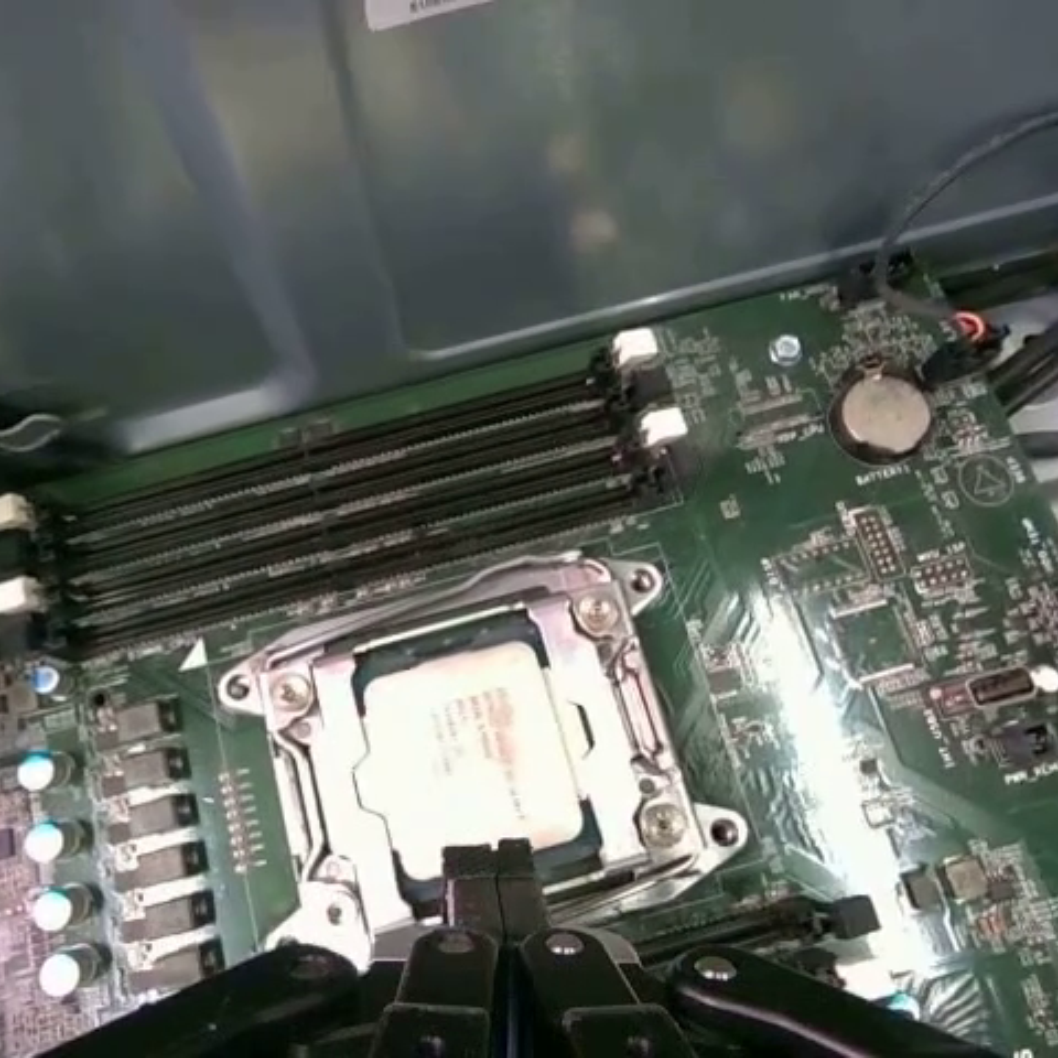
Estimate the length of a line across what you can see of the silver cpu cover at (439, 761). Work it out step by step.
Real size ≈ 8.3 cm
Edge pixels: (280, 795), (661, 716)
Size in pixels = √((661 − 280)² + (795 − 716)²) = 389 px
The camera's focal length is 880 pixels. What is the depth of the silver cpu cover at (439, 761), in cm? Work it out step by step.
Distance from the camera = focal length × real size / size in pixels = 880 × 8.3 / 389 = 18.8 cm
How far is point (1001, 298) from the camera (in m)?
0.23
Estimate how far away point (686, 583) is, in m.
0.20
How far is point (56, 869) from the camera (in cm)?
18.8
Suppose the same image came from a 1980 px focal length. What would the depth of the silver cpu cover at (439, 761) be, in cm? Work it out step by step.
Distance from the camera = focal length × real size / size in pixels = 1980 × 8.3 / 389 = 42.2 cm
